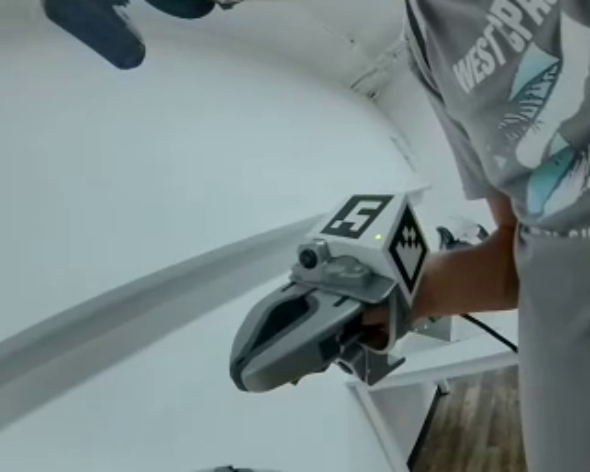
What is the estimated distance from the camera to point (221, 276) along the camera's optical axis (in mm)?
937

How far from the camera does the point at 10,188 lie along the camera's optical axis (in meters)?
0.476

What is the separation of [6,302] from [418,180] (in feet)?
10.665

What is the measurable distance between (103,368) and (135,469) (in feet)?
0.954

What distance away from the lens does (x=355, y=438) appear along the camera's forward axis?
3.316 feet

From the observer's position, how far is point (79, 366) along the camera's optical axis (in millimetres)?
504

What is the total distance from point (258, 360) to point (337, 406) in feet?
3.495

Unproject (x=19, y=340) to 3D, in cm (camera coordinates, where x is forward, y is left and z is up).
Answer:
(38.8, 59.5, -18.3)

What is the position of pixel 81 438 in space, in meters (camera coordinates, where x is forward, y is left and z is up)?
(0.413, 0.509, -0.459)

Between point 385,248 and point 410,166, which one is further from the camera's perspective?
point 410,166

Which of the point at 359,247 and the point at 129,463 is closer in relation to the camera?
the point at 359,247

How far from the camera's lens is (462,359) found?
847 mm

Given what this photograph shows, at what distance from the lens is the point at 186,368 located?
0.695 m

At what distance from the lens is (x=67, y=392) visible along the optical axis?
450 mm

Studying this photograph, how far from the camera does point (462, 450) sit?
3.568 feet

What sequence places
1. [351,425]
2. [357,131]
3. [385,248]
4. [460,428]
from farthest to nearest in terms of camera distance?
[357,131], [460,428], [351,425], [385,248]

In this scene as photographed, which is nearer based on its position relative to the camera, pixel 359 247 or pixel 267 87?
pixel 359 247

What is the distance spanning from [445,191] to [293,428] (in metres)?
3.234

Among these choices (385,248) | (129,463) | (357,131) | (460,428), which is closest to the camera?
(385,248)

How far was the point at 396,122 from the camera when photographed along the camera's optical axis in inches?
137.43

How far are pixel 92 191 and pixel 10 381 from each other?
20.75 inches

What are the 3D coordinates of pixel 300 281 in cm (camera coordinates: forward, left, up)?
(24.9, -0.6, -4.0)

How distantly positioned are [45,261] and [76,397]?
1.145ft
